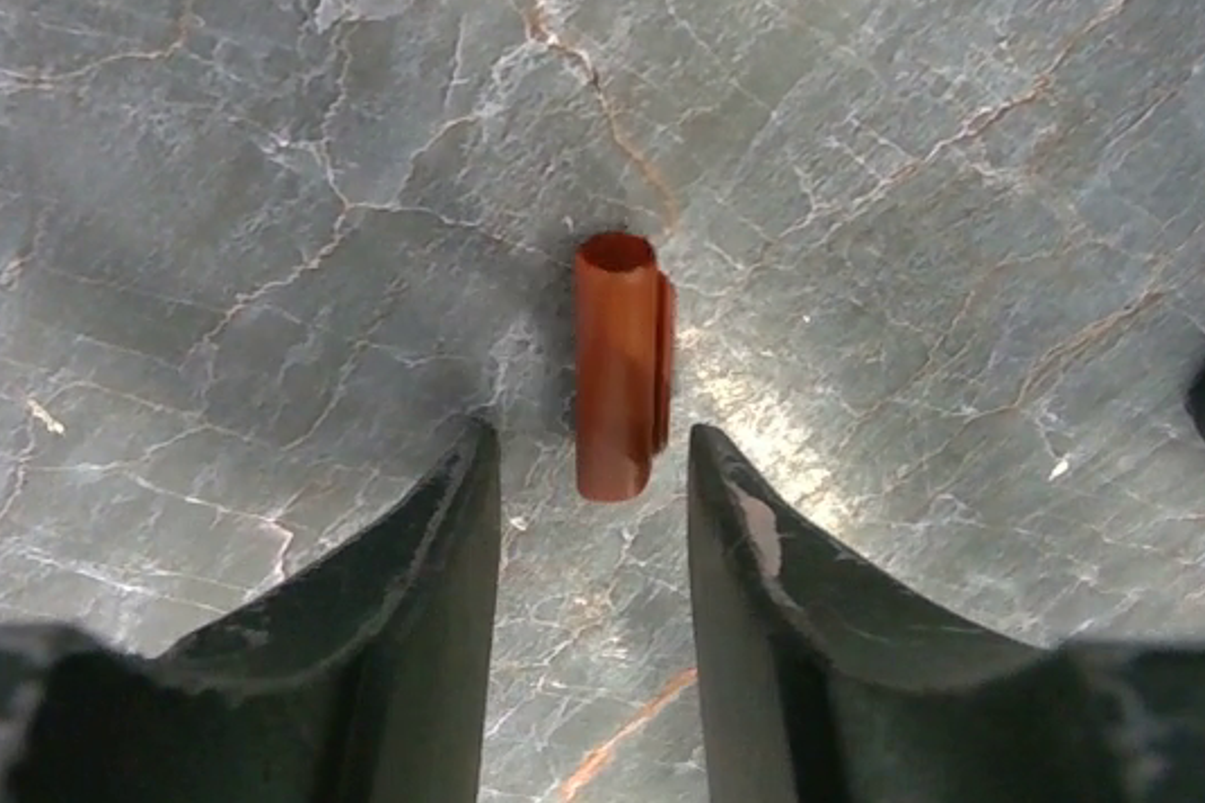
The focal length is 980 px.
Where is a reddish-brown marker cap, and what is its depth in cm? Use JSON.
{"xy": [626, 296], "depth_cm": 13.1}
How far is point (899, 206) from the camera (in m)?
0.141
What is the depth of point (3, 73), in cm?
10.2
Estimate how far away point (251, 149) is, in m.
0.114
